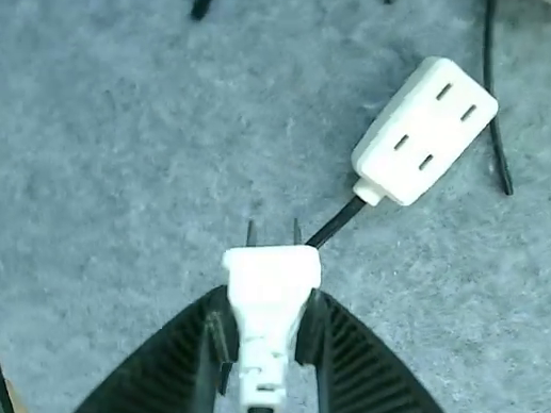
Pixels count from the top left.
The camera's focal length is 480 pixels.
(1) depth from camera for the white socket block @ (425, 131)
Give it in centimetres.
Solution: 16.4 cm
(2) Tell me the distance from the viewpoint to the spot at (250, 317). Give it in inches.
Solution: 4.7 in
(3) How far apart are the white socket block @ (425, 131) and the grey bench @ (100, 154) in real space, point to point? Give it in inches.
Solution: 5.0 in
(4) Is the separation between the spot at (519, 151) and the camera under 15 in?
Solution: Yes
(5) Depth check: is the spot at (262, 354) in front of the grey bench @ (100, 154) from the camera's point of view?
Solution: Yes
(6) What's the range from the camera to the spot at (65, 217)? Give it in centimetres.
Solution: 20.7 cm
